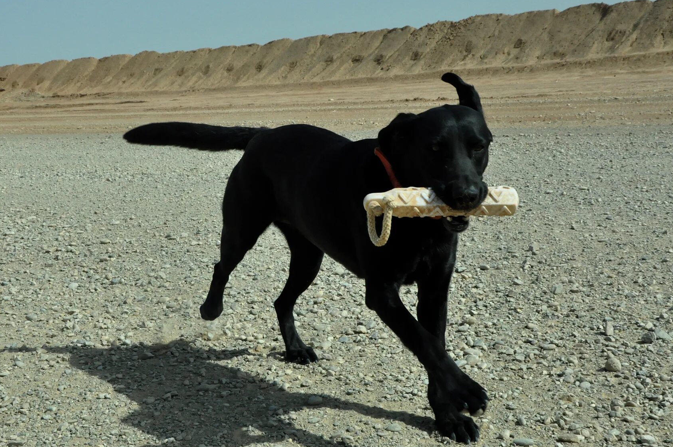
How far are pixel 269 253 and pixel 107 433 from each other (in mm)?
3534

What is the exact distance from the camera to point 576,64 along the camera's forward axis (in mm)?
34472

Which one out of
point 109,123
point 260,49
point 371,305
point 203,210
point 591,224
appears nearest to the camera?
point 371,305

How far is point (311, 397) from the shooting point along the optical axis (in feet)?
14.4

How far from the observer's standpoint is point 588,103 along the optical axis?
19.6 m

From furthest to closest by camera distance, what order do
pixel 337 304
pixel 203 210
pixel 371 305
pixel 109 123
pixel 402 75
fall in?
pixel 402 75 > pixel 109 123 > pixel 203 210 > pixel 337 304 > pixel 371 305

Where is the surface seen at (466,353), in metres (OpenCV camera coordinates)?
(0.81, 0.81, 4.83)

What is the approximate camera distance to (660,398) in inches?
161

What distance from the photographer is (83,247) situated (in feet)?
25.4

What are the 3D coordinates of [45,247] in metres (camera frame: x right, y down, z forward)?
(-2.94, 0.24, 7.74)

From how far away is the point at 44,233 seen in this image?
27.5 ft

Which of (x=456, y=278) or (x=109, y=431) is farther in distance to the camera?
(x=456, y=278)

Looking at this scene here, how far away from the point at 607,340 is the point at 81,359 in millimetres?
3388

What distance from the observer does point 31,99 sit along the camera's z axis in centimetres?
4474

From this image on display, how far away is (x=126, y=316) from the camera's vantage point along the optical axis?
5.82 m

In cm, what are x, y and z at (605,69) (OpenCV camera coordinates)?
(1112, -636, 3202)

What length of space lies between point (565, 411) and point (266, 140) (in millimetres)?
2423

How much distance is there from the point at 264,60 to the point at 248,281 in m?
48.0

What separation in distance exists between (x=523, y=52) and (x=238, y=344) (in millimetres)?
39039

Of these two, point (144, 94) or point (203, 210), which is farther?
point (144, 94)

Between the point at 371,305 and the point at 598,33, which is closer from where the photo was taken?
the point at 371,305

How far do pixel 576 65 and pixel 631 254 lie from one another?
98.1 feet

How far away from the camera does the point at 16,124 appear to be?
25530 mm
